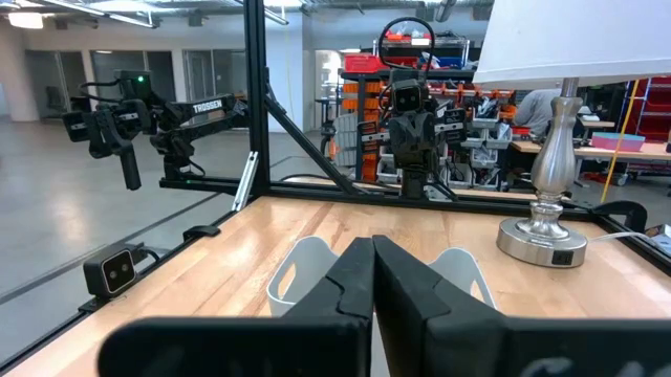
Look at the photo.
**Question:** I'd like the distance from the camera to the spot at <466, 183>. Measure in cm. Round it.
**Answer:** Around 225cm

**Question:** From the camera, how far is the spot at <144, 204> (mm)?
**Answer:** Around 3078mm

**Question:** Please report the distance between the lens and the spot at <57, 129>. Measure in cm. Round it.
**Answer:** Around 513cm

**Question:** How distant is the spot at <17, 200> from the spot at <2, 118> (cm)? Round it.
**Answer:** Around 284cm

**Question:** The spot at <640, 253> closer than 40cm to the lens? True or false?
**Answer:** False

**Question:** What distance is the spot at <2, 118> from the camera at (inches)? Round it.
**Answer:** Around 192in

